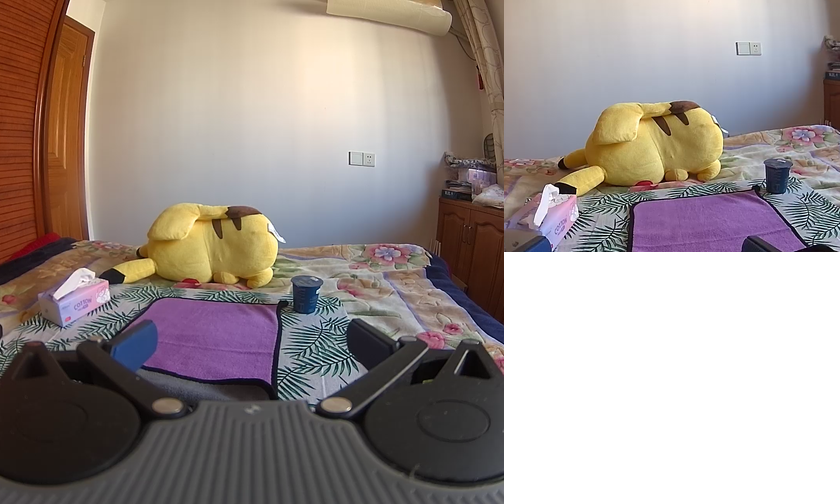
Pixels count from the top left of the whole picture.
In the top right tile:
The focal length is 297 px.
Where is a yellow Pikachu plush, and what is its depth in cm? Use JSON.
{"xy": [650, 145], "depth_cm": 78.8}
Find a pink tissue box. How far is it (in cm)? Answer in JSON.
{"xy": [551, 219], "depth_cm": 47.9}
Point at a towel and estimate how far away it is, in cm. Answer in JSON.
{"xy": [706, 226], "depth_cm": 51.4}
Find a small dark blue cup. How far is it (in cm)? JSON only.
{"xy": [778, 176], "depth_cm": 61.5}
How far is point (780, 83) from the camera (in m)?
1.769
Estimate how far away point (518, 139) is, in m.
1.819
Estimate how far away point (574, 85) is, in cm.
173.2
